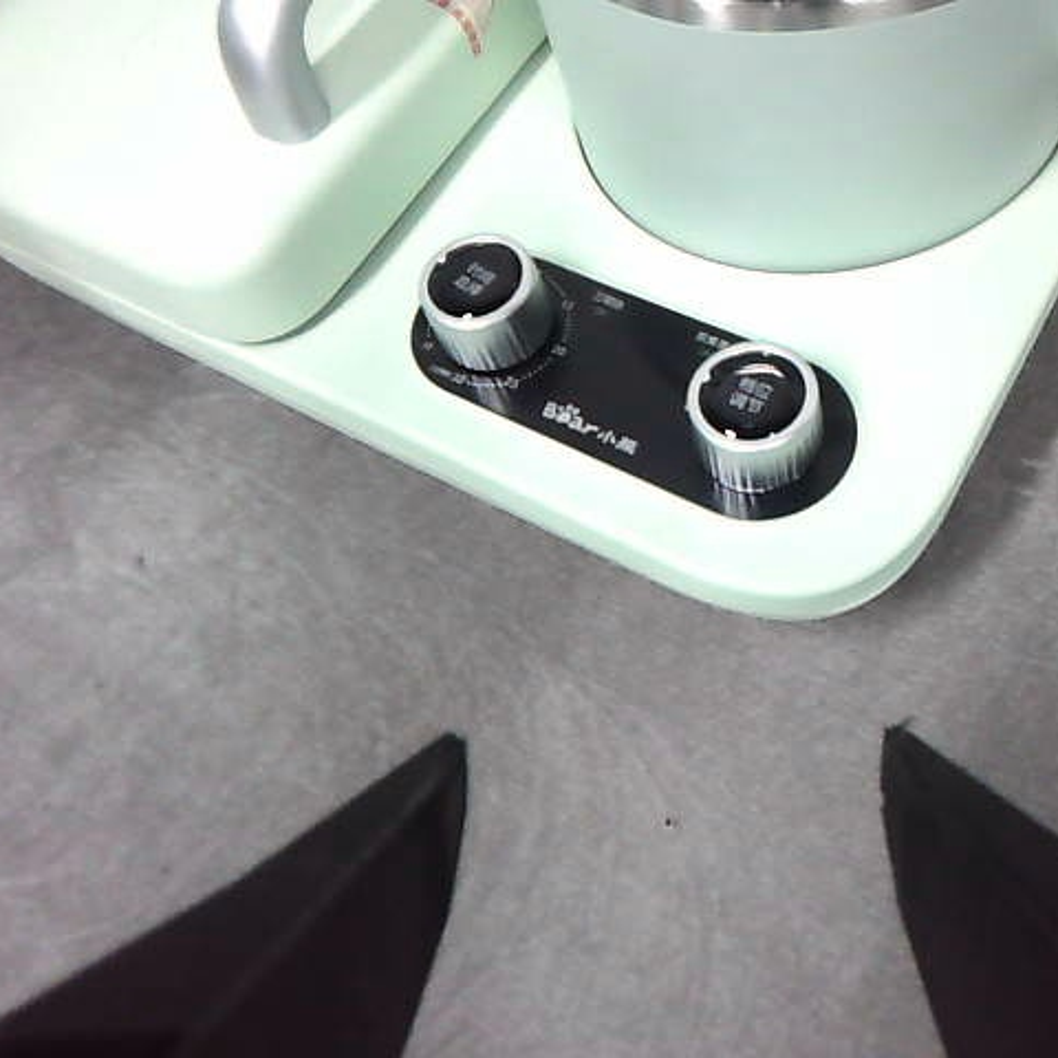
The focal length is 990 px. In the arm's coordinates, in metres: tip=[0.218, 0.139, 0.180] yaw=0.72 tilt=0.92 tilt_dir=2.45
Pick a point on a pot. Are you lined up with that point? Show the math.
Pot: pixel (774, 133)
Spot straight below the gripper: (789, 947)
Gap right in the picture ≈ 0.015 m
Gap up in the picture ≈ 0.166 m
Picture right, in the arm's axes = (cos(yaw), sin(yaw)) = (cos(0.72), sin(0.72)) = (0.752, 0.659)
Picture up, in the arm's axes = (-sin(yaw), cos(yaw)) = (-0.659, 0.752)
Move = gap right · picture right + gap up · picture up = 0.015 · (0.752, 0.659) + 0.166 · (-0.659, 0.752) = (-0.098, 0.135) m
Goal = tip + move = (0.218, 0.139) + (-0.098, 0.135) = (0.120, 0.274) m
Length of the move = √((-0.098)² + 0.135²) = 0.167 m
Lined up (within 0.02 m)? 0.167 ≥ 0.02, so no
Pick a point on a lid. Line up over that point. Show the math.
Lid: pixel (109, 159)
Spot straight below the gripper: (789, 947)
Gap right in the picture ≈ -0.180 m
Gap up in the picture ≈ 0.203 m
Picture right, in the arm's axes = (cos(yaw), sin(yaw)) = (cos(0.72), sin(0.72)) = (0.752, 0.659)
Picture up, in the arm's axes = (-sin(yaw), cos(yaw)) = (-0.659, 0.752)
Move = gap right · picture right + gap up · picture up = -0.180 · (0.752, 0.659) + 0.203 · (-0.659, 0.752) = (-0.269, 0.034) m
Goal = tip + move = (0.218, 0.139) + (-0.269, 0.034) = (-0.051, 0.173) m
Length of the move = √((-0.269)² + 0.034²) = 0.271 m
Lined up already (within 0.02 m)? 0.271 ≥ 0.02, so no
